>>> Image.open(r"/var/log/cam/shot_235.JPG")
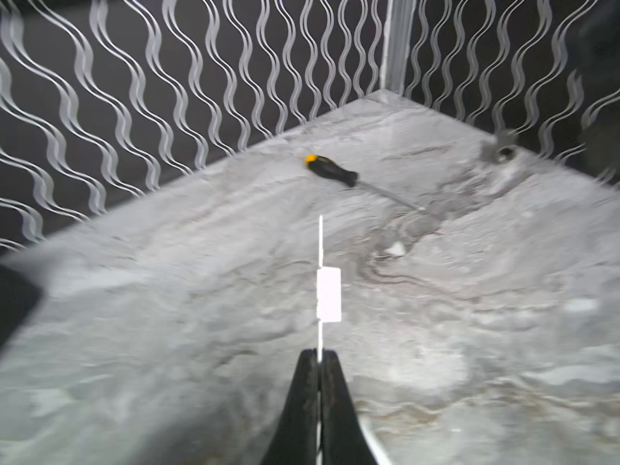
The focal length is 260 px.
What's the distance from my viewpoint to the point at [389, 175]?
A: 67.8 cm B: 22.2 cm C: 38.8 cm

C: 38.8 cm

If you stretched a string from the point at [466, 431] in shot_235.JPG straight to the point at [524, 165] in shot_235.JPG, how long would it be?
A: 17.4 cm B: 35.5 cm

B: 35.5 cm

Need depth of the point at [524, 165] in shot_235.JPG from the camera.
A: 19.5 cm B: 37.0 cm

B: 37.0 cm

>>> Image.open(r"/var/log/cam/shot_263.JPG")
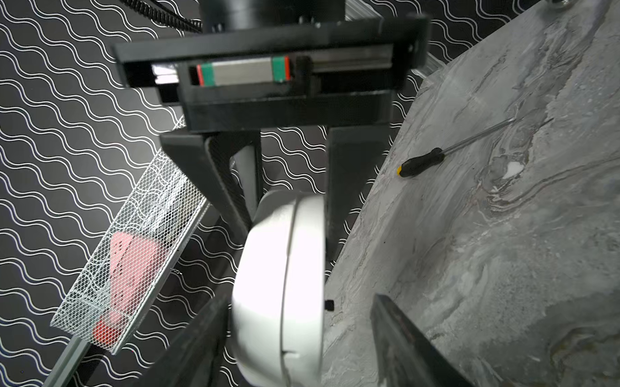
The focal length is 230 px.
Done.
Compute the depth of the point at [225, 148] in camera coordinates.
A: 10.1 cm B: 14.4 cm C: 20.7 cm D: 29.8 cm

A: 10.1 cm

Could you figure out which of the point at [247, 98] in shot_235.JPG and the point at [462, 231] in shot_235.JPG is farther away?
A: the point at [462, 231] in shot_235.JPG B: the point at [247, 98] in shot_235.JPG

B: the point at [247, 98] in shot_235.JPG

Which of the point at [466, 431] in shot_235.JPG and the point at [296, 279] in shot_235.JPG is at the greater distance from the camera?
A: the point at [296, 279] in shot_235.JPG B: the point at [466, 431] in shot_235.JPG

A: the point at [296, 279] in shot_235.JPG

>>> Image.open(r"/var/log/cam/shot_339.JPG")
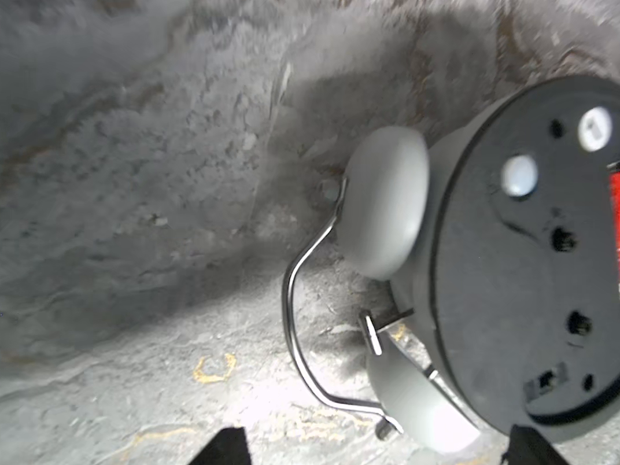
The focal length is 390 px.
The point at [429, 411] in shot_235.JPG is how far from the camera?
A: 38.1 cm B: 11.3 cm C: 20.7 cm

C: 20.7 cm

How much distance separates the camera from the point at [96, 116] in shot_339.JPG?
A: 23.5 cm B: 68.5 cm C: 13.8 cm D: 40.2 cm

C: 13.8 cm

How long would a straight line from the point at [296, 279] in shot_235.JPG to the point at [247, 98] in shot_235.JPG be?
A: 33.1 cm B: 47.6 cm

A: 33.1 cm

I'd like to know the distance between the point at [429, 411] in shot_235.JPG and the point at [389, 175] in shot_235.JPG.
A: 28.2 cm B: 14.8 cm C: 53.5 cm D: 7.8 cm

A: 28.2 cm

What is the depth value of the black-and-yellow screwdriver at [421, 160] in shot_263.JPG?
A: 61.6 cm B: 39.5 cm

B: 39.5 cm

